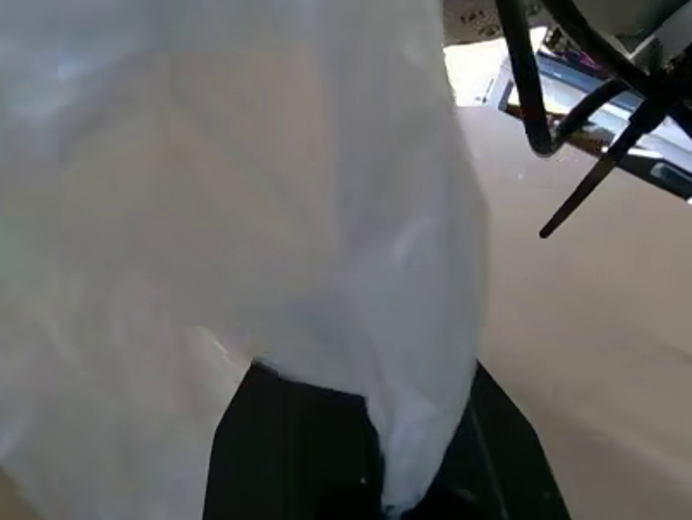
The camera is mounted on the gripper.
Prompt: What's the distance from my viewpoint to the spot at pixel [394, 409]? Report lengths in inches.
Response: 2.7

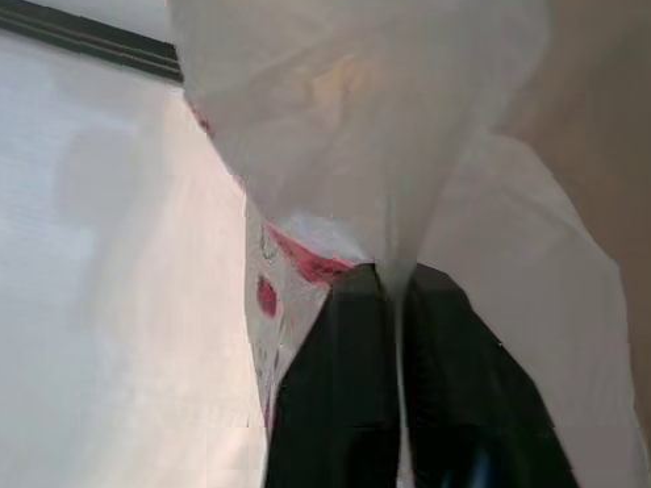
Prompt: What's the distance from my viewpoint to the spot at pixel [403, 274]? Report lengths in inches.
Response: 3.5

